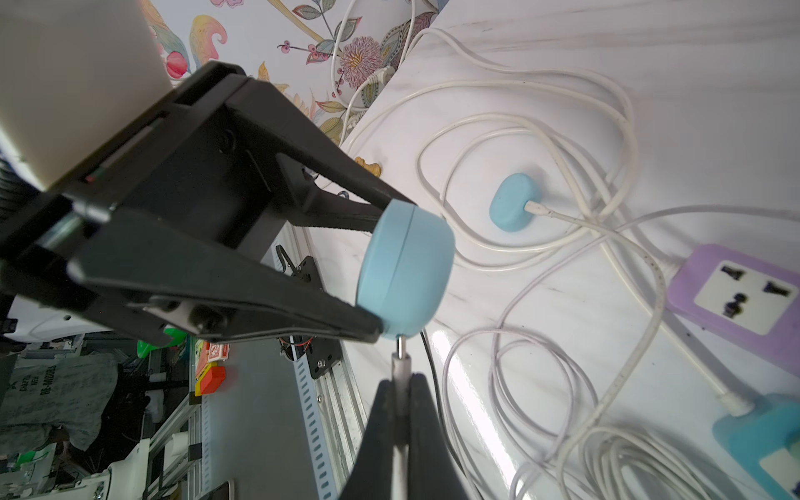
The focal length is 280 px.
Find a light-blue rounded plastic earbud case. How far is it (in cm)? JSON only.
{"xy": [406, 264], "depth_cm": 8.1}
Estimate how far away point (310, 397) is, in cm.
45.5
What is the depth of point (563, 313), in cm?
26.3
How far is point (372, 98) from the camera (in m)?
0.62
